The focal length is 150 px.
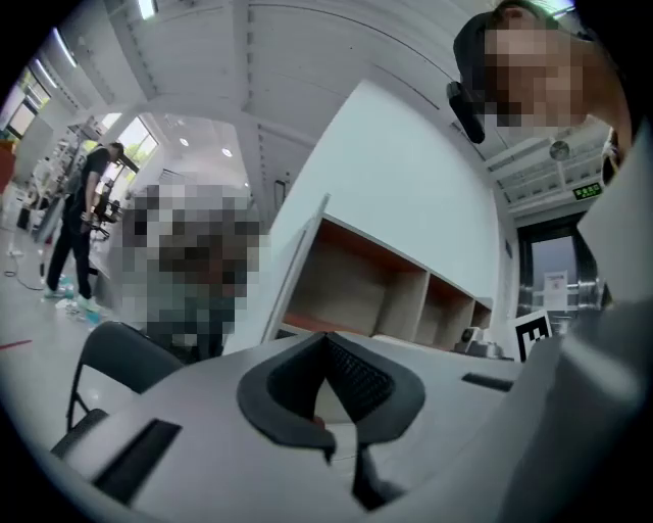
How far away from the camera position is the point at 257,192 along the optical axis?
10.759 ft

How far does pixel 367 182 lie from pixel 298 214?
0.272 metres

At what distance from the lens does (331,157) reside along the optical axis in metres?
0.456

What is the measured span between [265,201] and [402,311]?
404.5 centimetres

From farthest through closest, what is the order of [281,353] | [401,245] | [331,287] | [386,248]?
[401,245]
[331,287]
[386,248]
[281,353]

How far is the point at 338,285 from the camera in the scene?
0.415 m

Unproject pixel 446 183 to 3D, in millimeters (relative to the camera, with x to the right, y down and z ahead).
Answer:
(651, -406, 650)

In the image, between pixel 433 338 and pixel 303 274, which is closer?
pixel 303 274

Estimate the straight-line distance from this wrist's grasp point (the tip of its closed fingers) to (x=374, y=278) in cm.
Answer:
36.9

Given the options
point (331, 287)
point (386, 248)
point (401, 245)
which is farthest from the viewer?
point (401, 245)

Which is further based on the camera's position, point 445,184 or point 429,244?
point 445,184

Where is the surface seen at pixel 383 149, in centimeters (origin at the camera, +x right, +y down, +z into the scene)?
(23.9, -45.0, 53.4)

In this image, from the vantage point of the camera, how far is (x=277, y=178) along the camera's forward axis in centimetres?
274.0

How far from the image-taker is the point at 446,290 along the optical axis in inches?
18.70

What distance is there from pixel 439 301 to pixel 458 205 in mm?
551

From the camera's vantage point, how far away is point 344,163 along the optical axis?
0.467 meters

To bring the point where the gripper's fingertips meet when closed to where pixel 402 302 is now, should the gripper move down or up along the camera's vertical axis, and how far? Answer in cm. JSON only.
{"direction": "down", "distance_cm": 7.5}

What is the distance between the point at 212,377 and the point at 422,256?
630 mm

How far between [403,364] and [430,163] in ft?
3.049

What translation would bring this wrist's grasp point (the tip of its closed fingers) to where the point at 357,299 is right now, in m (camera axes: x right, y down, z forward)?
(0.085, 0.064, 0.317)

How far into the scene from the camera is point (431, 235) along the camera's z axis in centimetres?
54.8

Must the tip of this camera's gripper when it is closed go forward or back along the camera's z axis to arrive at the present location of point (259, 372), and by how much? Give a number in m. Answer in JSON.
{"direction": "back", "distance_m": 0.054}

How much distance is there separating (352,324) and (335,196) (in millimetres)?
377

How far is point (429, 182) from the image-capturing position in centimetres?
59.5

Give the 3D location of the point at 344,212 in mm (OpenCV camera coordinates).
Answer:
(57, -136, 442)

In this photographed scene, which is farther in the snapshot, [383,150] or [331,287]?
[383,150]

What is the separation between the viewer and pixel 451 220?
615 mm
